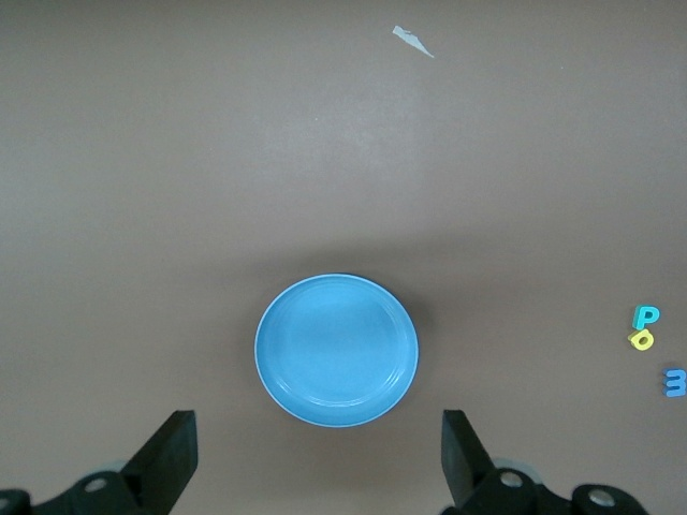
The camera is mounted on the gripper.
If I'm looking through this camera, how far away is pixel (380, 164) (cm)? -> About 48 cm
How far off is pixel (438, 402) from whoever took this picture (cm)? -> About 54 cm
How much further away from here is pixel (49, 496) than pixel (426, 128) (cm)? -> About 9 cm
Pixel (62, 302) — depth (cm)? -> About 52 cm
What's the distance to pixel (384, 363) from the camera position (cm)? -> About 52 cm
